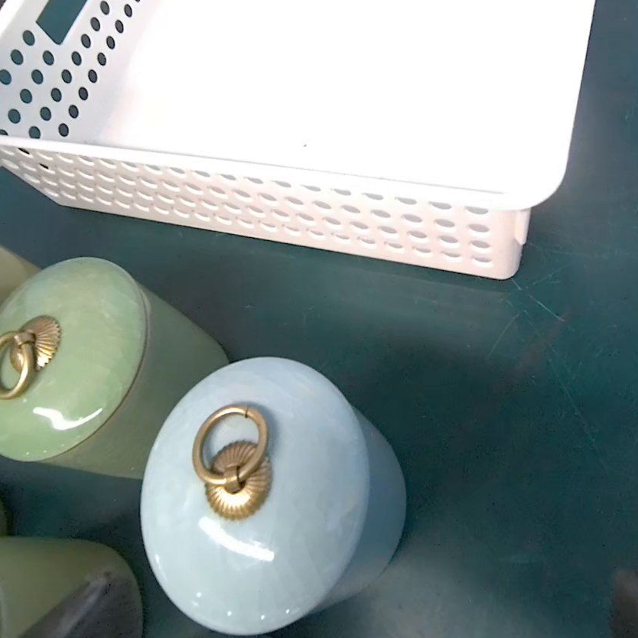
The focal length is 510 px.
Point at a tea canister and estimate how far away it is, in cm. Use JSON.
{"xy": [274, 480], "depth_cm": 16.3}
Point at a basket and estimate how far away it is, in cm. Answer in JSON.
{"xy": [279, 62], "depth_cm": 36.0}
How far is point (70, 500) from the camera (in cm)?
27.6
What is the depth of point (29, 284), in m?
0.223
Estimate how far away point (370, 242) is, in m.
0.265
